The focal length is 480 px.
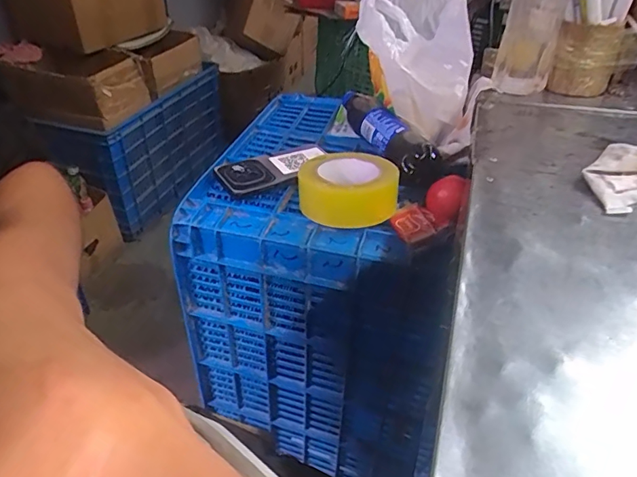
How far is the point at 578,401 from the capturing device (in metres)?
0.272

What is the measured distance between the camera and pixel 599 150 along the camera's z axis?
51.7cm

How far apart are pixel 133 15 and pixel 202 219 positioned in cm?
136.0

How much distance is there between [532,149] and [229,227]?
364mm

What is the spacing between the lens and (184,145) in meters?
1.860

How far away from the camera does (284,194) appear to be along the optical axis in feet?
2.150

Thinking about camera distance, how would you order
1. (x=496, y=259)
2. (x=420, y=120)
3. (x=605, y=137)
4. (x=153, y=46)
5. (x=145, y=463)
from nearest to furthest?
(x=145, y=463)
(x=496, y=259)
(x=605, y=137)
(x=420, y=120)
(x=153, y=46)

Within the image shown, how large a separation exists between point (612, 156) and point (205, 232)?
0.452 metres

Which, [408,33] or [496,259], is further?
[408,33]

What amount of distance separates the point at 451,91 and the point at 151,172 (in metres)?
1.297

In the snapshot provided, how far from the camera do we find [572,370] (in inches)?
11.36

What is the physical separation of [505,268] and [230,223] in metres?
0.352

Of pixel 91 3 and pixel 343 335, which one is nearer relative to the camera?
pixel 343 335

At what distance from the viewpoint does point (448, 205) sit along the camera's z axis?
23.00 inches

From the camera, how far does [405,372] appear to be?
0.646 m

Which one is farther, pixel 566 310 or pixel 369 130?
pixel 369 130

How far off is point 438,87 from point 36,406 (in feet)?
2.265

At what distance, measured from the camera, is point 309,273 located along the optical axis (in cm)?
59.0

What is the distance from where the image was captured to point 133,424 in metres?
0.129

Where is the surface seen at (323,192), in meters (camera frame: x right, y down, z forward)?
(0.005, -0.054, 0.563)

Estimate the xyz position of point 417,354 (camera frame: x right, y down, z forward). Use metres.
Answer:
(0.127, 0.150, 0.622)

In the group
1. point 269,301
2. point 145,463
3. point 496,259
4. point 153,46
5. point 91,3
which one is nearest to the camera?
point 145,463

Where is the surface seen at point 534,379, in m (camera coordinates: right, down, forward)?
(0.126, 0.083, 0.282)
